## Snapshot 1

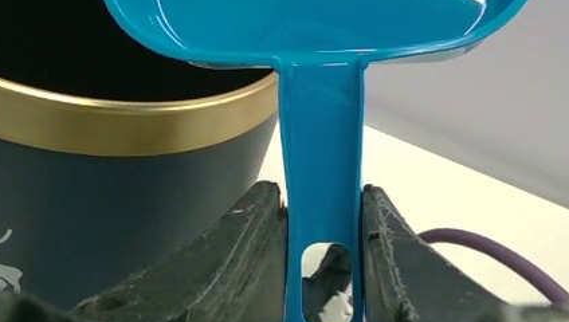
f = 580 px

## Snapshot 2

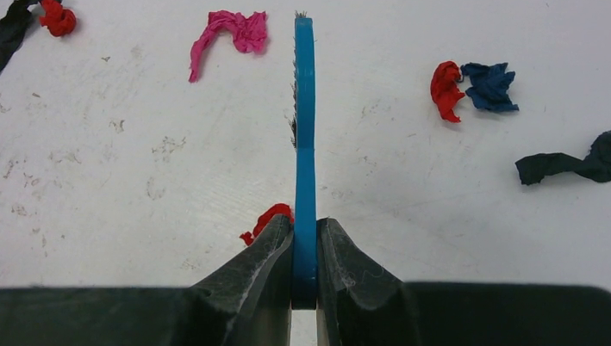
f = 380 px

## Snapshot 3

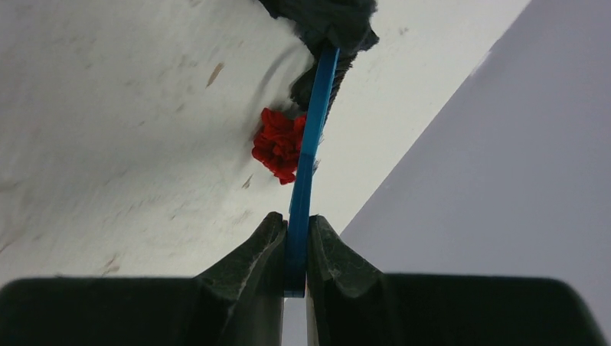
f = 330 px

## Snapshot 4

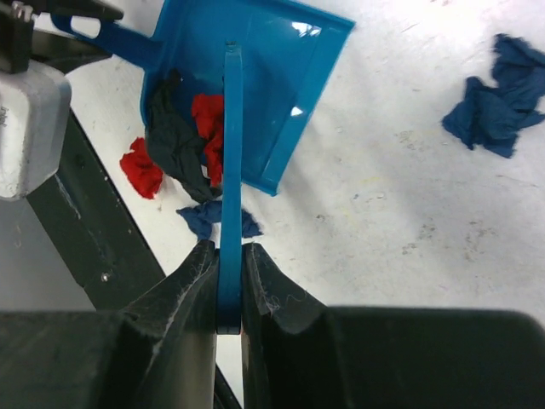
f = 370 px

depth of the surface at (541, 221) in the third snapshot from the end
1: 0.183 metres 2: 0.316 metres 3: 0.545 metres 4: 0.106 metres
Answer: 2
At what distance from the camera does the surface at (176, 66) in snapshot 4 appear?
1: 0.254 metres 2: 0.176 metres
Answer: 1
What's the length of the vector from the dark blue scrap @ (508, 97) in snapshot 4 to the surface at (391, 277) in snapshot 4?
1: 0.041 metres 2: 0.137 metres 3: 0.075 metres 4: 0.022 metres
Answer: 2
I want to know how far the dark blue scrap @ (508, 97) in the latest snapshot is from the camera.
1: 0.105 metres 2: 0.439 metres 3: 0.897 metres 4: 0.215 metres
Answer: 4
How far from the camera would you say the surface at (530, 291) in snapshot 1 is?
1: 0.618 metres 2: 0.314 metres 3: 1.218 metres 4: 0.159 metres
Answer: 1
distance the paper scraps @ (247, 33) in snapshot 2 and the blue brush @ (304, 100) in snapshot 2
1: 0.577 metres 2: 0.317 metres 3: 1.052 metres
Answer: 2
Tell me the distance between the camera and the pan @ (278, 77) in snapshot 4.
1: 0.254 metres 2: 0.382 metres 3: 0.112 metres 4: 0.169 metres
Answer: 1
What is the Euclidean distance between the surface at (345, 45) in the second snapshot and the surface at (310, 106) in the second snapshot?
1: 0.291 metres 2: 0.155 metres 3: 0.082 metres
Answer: 1
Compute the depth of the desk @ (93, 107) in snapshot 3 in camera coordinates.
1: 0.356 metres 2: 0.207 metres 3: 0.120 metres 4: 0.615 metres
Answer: 3
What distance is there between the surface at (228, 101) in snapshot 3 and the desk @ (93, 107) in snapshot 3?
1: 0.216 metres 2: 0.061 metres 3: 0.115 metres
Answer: 2
